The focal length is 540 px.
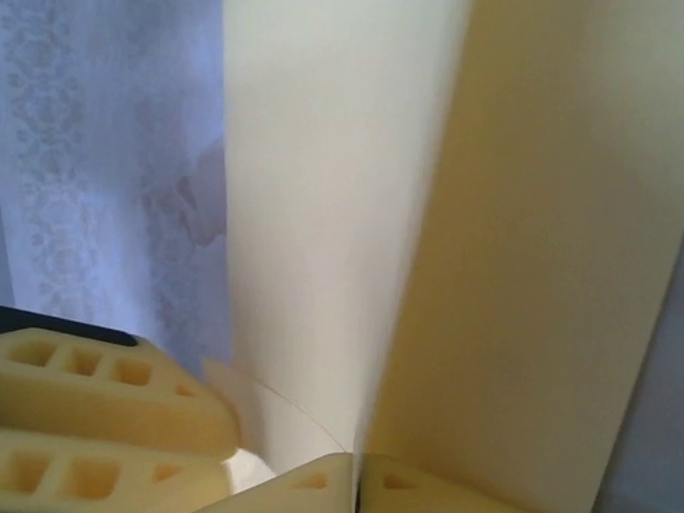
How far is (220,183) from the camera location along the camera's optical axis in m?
0.14

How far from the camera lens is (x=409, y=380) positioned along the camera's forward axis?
9.0 cm

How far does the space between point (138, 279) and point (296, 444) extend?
4.55 inches

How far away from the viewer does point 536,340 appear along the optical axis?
0.232ft

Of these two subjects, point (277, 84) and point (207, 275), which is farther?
point (207, 275)

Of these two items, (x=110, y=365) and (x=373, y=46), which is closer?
(x=373, y=46)

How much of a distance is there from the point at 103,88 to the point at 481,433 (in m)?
0.20

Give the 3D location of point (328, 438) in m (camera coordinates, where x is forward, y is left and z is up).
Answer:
(0.112, 0.003, -0.038)

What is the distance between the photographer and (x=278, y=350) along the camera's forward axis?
4.94 inches

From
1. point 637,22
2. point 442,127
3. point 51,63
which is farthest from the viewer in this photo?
point 51,63

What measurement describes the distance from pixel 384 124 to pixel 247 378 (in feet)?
0.27

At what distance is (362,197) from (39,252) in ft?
1.24

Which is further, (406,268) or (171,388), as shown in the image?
(171,388)

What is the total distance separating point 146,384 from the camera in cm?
13.3

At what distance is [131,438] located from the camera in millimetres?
130

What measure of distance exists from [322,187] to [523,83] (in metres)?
0.04

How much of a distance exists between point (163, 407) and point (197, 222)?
0.05 meters

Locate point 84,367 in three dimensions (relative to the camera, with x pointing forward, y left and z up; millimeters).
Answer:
(137, 65, -28)

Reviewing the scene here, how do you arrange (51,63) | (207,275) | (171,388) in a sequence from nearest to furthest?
(171,388) → (207,275) → (51,63)

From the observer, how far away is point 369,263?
9.5 centimetres

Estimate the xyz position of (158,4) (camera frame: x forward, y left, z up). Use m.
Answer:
(0.159, 0.053, 0.073)

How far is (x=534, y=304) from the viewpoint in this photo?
2.77 inches

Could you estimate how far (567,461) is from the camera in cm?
6.9
